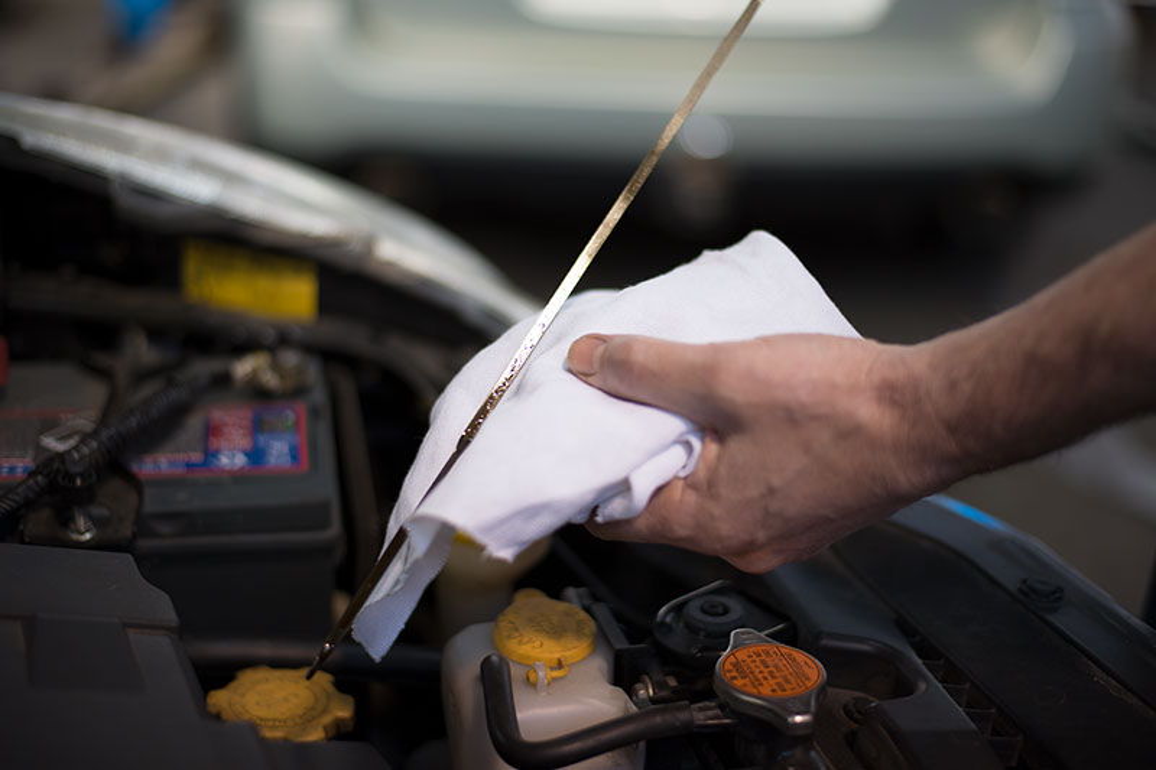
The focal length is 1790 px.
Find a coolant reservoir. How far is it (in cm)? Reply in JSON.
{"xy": [538, 681], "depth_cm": 77.7}
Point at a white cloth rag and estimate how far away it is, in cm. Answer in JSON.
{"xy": [580, 419], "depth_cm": 75.1}
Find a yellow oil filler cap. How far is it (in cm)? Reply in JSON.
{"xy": [283, 704], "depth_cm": 81.2}
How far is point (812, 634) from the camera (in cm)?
82.3
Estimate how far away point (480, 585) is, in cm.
90.7
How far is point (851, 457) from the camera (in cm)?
75.0
